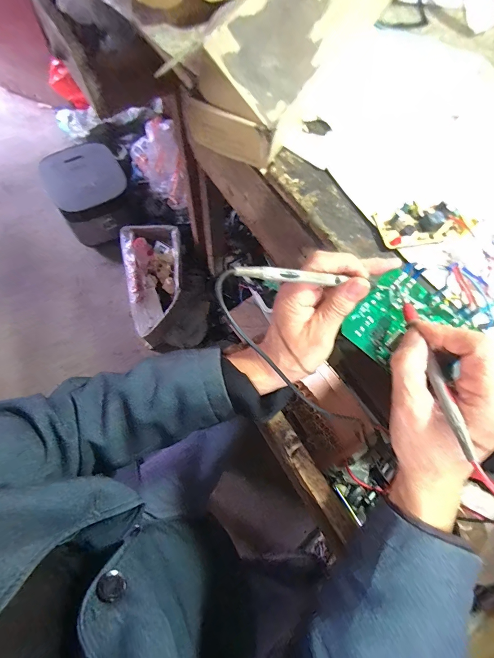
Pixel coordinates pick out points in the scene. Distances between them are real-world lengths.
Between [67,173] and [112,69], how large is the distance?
29.55 inches

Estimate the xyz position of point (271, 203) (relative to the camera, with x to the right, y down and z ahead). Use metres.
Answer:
(0.036, -0.186, 0.501)

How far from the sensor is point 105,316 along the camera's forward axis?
122.5 cm

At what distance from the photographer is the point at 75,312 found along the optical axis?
1204mm

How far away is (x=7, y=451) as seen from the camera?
0.283 metres

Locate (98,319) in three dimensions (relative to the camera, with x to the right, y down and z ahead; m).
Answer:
(-0.543, -0.034, 1.230)

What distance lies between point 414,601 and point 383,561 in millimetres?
29

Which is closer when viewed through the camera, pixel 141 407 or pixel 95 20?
pixel 141 407

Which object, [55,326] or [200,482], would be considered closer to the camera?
[200,482]

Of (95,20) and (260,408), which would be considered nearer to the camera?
(260,408)

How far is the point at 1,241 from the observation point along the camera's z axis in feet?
4.287

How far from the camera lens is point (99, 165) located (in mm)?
1244

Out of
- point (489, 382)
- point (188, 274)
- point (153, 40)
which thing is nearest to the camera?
point (489, 382)

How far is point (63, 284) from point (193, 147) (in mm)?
847

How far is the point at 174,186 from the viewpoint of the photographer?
1168 mm

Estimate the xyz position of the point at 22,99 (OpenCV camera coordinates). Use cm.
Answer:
(-99.1, -101.2, 148.4)

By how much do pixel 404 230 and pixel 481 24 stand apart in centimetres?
39.8

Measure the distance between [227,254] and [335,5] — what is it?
2.227 ft

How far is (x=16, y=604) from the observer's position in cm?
30.4

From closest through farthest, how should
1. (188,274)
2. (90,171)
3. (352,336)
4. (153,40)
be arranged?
(352,336)
(153,40)
(188,274)
(90,171)

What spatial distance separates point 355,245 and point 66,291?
1182mm

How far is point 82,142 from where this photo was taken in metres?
1.203

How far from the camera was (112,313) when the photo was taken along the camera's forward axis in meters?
1.224
